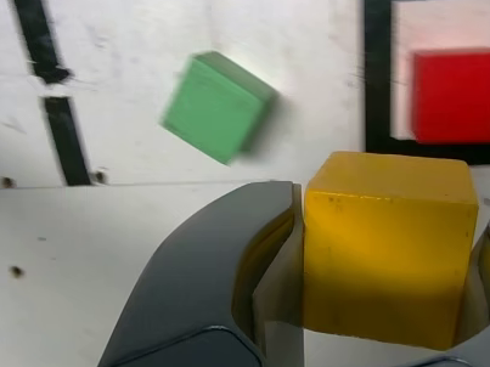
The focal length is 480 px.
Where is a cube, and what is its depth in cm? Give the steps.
Location: (389, 247)
Endpoints: (304, 237), (469, 257)
Span in pixels = √((469 − 304)² + (257 − 237)²) = 166 px
True span ≈ 3.5 cm
Distance from the camera = focal length × true span ÷ span in pixels = 480 × 3.5 ÷ 166 = 10.1 cm
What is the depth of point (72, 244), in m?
0.32
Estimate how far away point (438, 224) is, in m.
0.10
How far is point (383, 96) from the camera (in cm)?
25.9
